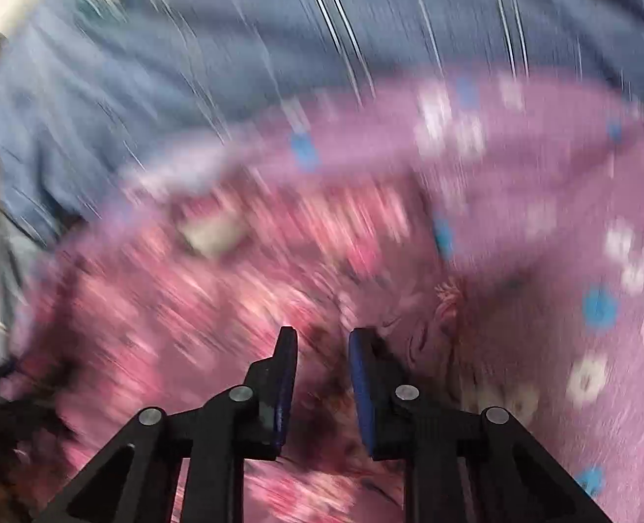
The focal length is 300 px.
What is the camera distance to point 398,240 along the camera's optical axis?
0.153 meters

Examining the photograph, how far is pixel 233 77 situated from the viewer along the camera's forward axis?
245 millimetres

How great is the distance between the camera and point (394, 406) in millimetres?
74

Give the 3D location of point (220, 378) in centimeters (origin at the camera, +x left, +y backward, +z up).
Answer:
(5.5, -14.8, -6.3)

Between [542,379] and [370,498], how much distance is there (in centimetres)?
9.7

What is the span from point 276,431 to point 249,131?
25.6 centimetres

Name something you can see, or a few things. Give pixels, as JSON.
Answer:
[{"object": "lilac sheet", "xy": [585, 240]}]

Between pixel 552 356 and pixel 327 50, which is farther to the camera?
pixel 327 50

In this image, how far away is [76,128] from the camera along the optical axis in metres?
0.285

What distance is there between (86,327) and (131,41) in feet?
0.991

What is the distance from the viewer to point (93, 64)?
0.230 metres

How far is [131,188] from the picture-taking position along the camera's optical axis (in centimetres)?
31.6

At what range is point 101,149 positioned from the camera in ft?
1.005

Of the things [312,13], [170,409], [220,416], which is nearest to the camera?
[220,416]

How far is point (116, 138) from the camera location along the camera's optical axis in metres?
0.294

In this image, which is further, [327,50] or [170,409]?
[327,50]

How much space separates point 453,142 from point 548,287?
0.359 ft

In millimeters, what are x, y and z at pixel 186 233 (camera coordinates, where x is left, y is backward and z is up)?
(106, -221, 22)
